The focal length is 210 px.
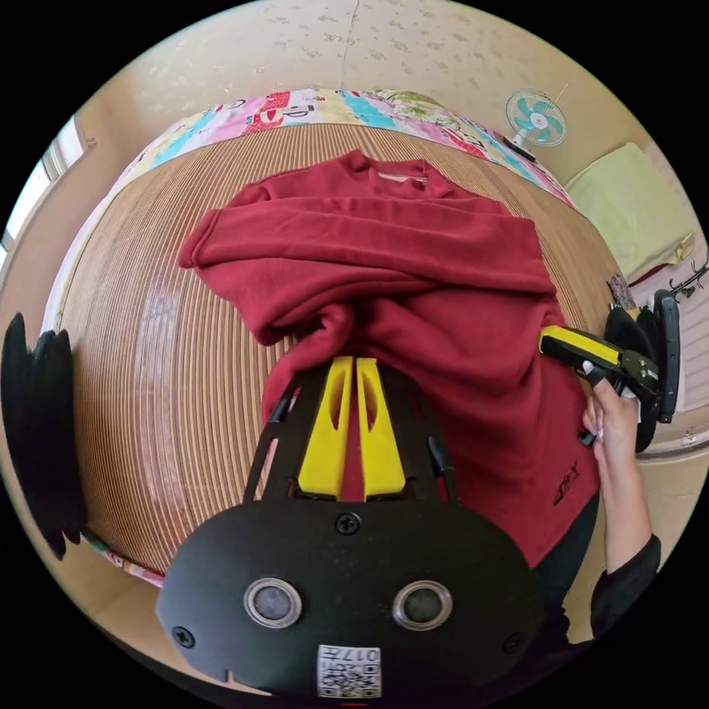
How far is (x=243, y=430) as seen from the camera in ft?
0.567

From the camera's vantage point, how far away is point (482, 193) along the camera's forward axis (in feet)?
1.207

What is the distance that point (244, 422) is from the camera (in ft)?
0.574

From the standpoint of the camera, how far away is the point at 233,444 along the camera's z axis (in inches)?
6.60
